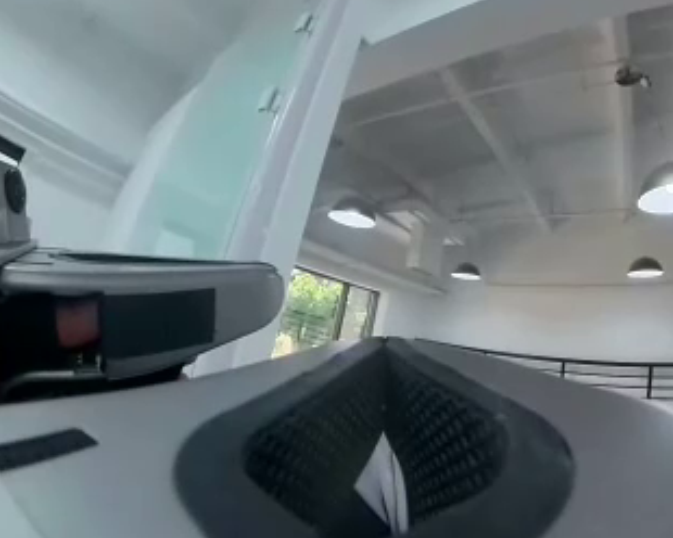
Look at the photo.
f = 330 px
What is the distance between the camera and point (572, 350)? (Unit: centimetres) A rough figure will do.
approximately 489 cm
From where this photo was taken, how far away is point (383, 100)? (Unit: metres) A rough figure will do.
approximately 3.04 m
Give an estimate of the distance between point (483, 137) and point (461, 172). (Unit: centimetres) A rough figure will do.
approximately 86 cm
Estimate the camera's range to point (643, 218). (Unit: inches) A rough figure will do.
approximately 159 in
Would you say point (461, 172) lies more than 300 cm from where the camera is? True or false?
true
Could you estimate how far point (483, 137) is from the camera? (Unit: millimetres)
approximately 3201 mm
